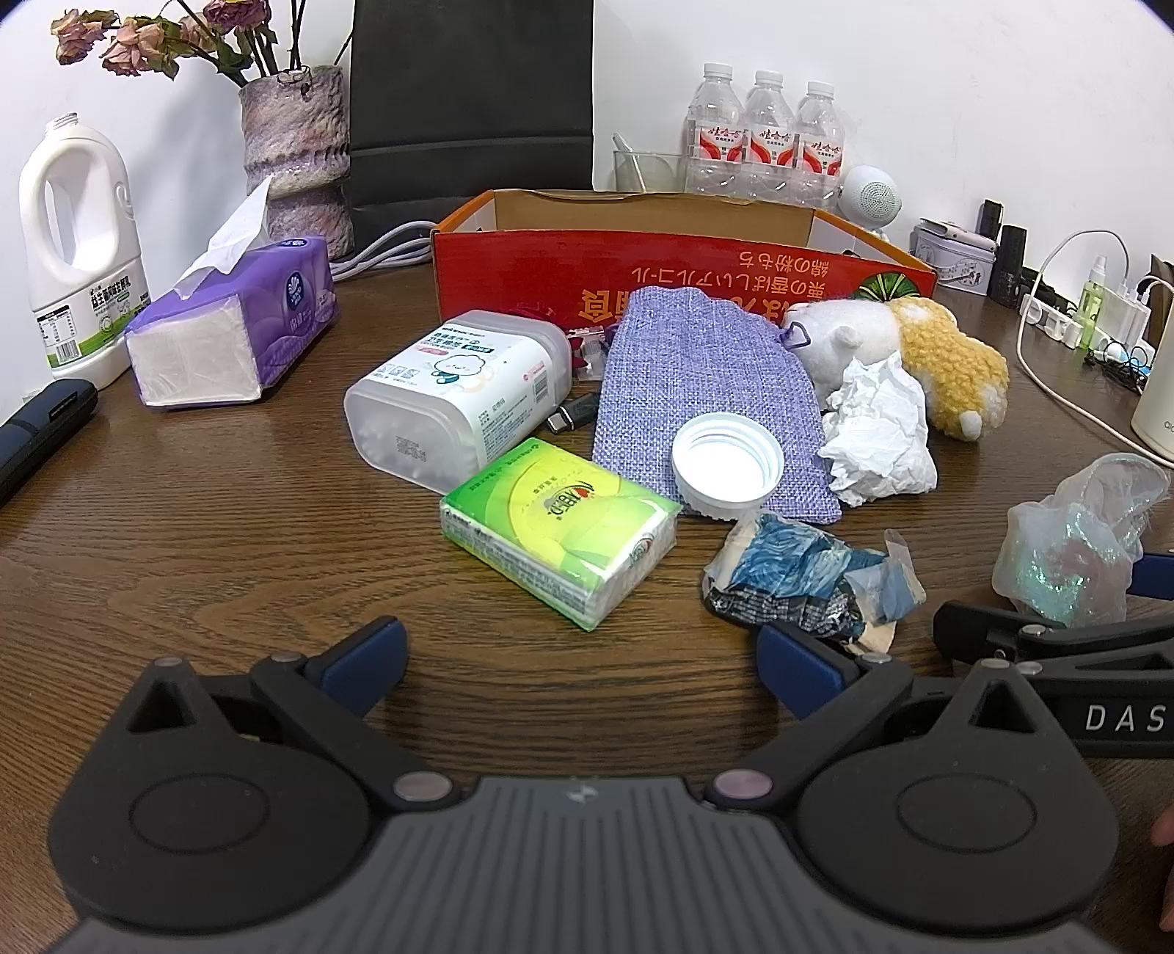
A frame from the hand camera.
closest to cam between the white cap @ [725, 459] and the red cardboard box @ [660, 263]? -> the white cap
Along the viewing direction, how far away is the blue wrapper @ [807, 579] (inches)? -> 5.9 inches
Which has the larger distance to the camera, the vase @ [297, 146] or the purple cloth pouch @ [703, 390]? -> the vase
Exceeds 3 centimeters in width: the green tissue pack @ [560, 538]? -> yep
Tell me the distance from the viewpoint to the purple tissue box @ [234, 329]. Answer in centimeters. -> 24.2 centimeters
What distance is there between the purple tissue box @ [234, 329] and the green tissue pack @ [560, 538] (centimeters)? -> 22.2 centimeters
